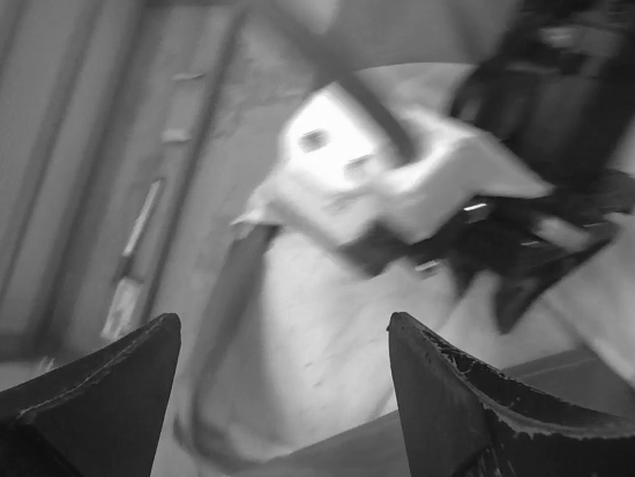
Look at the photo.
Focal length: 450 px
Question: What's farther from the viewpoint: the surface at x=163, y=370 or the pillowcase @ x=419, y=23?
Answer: the pillowcase @ x=419, y=23

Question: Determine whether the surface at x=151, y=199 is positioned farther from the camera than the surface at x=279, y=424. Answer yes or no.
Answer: yes

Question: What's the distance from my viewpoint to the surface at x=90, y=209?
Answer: 58.1 cm

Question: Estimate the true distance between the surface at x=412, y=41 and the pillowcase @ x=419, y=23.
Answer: 1.4 cm

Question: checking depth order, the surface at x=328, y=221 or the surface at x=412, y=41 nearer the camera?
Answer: the surface at x=328, y=221

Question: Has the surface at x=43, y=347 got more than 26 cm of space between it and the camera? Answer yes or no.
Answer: yes

